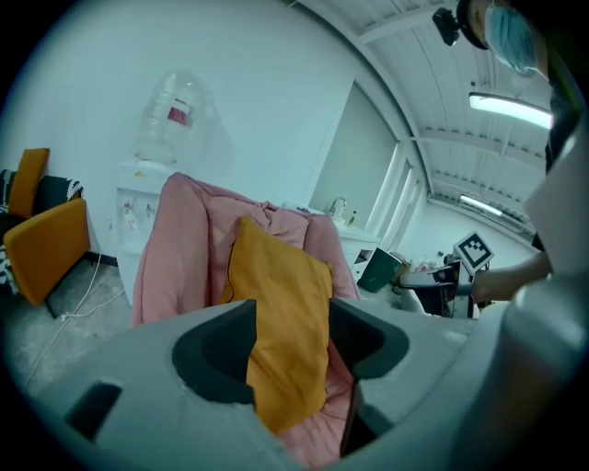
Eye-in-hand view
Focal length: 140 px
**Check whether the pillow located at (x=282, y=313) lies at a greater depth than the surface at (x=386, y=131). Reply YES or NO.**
NO

